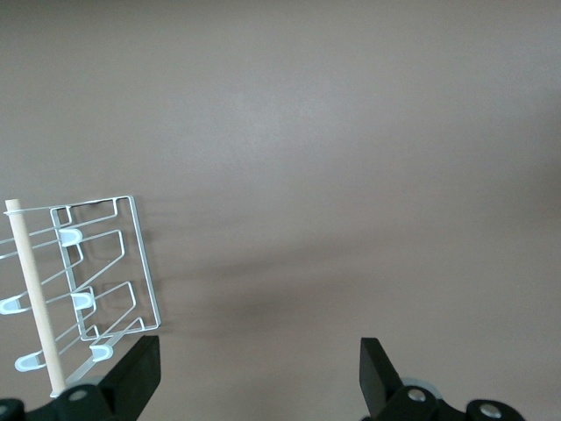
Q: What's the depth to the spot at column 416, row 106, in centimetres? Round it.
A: 54 cm
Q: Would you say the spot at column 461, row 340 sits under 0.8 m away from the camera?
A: yes
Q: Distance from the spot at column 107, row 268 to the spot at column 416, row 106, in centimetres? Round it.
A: 57 cm
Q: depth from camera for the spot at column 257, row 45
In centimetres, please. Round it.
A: 52 cm
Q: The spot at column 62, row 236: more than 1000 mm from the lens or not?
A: no
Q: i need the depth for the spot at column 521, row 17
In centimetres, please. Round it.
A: 52 cm
